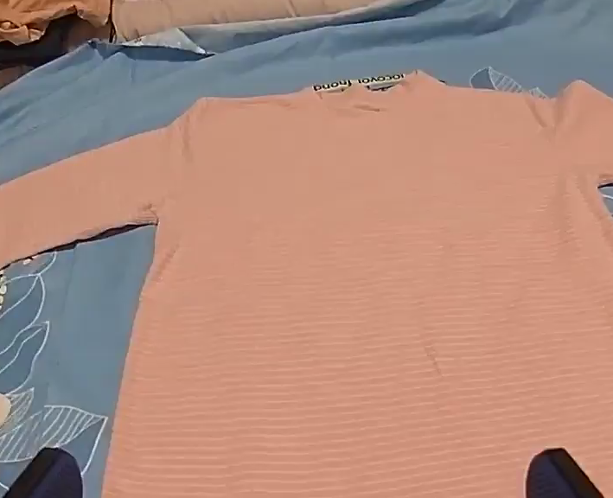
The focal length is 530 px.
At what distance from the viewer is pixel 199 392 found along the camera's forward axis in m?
0.306

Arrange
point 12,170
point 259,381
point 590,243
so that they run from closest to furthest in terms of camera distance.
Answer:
point 259,381 → point 590,243 → point 12,170

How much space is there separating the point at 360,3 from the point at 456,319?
1.490 ft

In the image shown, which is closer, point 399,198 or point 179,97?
point 399,198

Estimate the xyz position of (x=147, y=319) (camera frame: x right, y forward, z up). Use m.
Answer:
(-0.109, 0.351, -0.047)

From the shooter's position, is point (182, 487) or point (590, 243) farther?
point (590, 243)

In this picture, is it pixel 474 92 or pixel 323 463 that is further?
pixel 474 92

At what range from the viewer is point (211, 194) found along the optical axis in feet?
1.437

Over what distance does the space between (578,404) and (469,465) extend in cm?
8.1

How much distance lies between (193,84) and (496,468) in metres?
0.498

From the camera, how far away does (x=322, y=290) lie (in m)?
0.357

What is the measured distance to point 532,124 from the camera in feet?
1.563

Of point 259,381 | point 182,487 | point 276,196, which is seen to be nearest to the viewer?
point 182,487

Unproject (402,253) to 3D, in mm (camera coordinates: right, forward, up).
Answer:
(68, 375, -3)

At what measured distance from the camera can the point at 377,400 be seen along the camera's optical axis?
29.5 cm

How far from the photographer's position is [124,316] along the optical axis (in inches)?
14.12

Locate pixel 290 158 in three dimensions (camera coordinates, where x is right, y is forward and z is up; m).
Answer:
(-0.014, 0.463, 0.080)

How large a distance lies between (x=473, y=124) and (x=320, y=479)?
14.12 inches

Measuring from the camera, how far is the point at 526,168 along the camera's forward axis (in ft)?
1.418

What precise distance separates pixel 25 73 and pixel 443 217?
590 millimetres

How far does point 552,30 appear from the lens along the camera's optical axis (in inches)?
23.72

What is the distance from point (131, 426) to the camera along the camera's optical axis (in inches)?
11.49

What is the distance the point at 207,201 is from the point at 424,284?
7.47 inches
